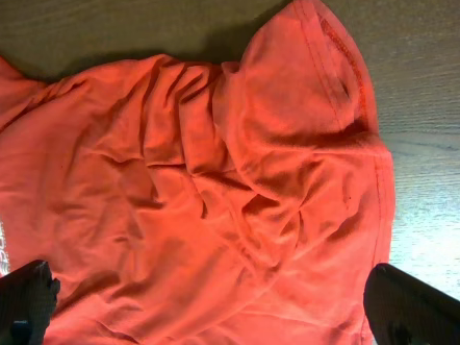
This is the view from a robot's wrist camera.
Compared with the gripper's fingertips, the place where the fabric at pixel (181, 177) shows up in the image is higher.
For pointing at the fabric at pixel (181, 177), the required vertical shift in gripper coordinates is down.
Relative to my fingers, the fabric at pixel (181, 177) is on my left.
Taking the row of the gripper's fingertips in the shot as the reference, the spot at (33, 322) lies below it.
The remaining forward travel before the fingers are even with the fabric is 20.6 cm.
